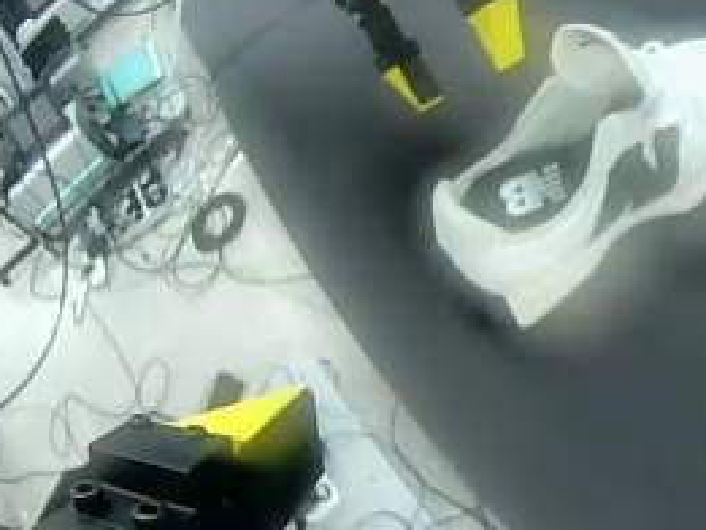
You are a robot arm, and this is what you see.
**Question:** Checking: how far is the spot at pixel (655, 182) from my camera right now?
1: 2.0 ft 2: 1.1 ft
**Answer:** 2

**Question:** what depth is the spot at pixel (187, 233) at
1: 5.7 ft 2: 2.7 ft
**Answer:** 1

**Question:** What distance is the spot at pixel (96, 287) from the camera at?
1: 6.0 ft 2: 3.0 ft
**Answer:** 1

**Question:** How far back from the lens is the spot at pixel (174, 141)?
1: 3.0 ft 2: 6.5 ft
**Answer:** 2

